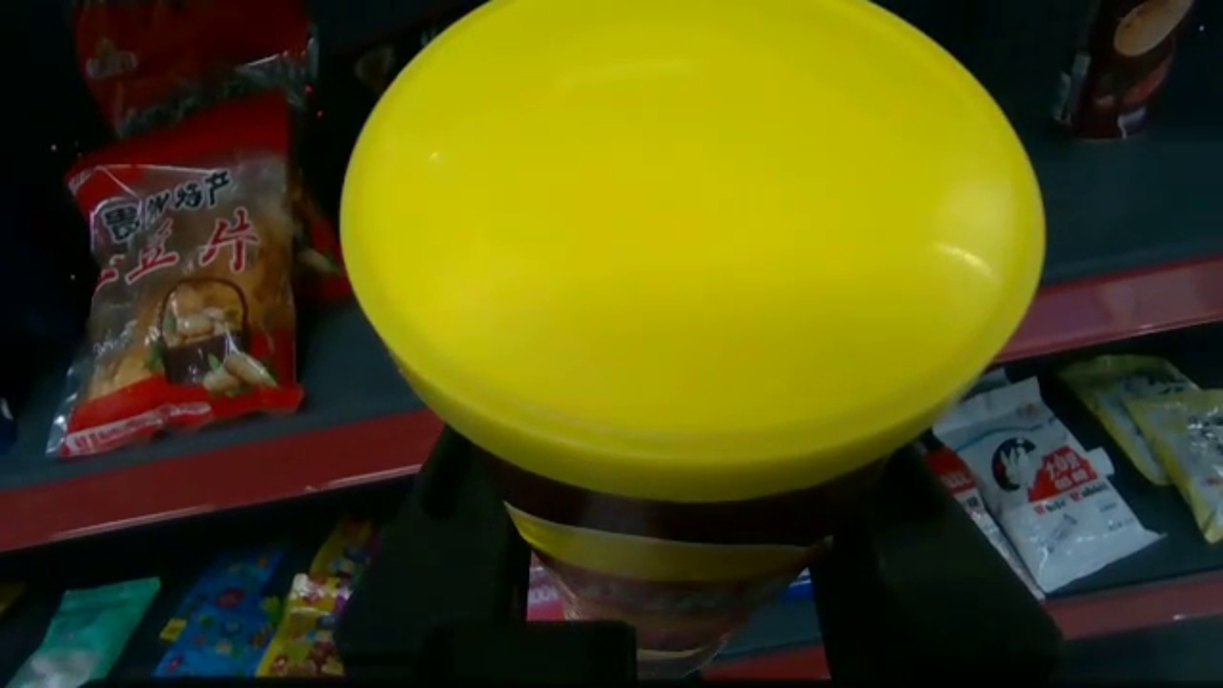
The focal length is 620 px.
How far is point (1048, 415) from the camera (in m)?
0.71
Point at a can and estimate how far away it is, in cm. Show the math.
Position in the image: (1115, 75)
Edges: (1079, 44), (1165, 81)
Apparent size = √((1165 - 1079)² + (81 - 44)²) = 94 px
Real size ≈ 6.8 cm
Depth = focal length · real size / apparent size = 620 · 6.8 / 94 = 44.9 cm
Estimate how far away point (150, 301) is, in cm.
40.4
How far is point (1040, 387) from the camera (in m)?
0.76
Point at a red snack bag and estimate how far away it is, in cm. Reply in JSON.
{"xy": [188, 364], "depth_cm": 38.9}
